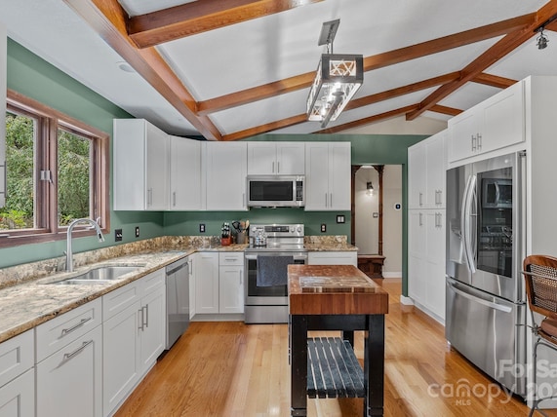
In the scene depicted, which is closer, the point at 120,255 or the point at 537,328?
the point at 537,328

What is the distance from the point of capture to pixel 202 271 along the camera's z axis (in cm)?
394

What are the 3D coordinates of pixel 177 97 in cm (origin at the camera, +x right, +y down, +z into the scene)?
(-83, -91, 269)

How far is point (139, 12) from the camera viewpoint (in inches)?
71.0

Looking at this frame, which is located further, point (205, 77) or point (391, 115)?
point (391, 115)

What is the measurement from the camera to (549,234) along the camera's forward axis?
85.3 inches

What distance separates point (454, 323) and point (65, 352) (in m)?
3.04

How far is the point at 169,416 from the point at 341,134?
3829 millimetres

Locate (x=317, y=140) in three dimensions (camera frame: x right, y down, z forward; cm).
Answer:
(56, -96, 459)

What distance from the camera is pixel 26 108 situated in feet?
7.28

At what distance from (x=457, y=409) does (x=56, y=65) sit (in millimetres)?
3732

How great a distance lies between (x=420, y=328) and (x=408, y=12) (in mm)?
3179

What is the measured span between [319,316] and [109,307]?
50.2 inches

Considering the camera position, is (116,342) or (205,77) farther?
(205,77)

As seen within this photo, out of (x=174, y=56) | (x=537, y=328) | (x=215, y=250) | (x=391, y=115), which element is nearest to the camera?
(x=537, y=328)

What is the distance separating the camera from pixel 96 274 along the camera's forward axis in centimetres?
260

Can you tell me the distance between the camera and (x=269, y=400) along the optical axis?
2.32 metres

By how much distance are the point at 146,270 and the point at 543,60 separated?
4357 mm

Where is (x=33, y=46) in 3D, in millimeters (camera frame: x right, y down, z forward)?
(-1526, -1015, 2069)

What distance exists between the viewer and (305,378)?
5.98ft

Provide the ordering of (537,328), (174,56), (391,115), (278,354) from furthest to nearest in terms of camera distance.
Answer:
(391,115)
(278,354)
(174,56)
(537,328)

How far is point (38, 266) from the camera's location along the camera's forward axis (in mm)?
2234

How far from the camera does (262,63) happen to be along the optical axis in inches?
103
